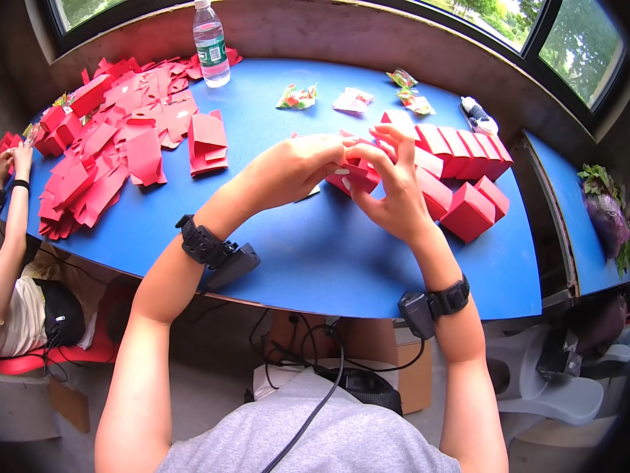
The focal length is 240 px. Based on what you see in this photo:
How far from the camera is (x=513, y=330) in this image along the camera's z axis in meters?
1.07

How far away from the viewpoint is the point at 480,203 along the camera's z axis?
303 millimetres

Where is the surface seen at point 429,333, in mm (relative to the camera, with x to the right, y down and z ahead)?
(153, 129, 280)

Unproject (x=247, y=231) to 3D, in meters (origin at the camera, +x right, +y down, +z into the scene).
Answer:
(-0.096, -0.006, 0.338)

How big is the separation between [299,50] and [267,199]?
52.6 centimetres

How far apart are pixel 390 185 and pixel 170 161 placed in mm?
368

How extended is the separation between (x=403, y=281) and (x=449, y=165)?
203mm

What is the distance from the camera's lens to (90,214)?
28.3 centimetres

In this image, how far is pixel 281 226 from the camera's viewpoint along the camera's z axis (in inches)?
13.66

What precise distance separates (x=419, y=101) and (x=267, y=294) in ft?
1.69

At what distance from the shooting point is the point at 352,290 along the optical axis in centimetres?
31.9

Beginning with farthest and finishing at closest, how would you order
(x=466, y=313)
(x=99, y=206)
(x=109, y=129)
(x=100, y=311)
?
(x=100, y=311) > (x=109, y=129) > (x=99, y=206) > (x=466, y=313)

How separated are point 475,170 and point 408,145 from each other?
223 mm

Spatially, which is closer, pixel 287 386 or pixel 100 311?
pixel 287 386

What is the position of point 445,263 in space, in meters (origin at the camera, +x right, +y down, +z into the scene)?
(0.157, 0.034, 0.260)

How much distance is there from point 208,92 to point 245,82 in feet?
0.29

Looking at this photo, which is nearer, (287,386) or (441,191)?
(441,191)

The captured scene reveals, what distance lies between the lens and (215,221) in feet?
0.78

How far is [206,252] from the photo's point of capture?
0.24 m

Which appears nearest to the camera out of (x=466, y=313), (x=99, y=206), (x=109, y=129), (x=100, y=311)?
(x=466, y=313)

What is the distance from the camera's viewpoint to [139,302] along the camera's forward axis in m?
0.24

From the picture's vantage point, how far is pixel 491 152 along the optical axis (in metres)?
0.36

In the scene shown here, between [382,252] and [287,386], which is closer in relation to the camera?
[382,252]
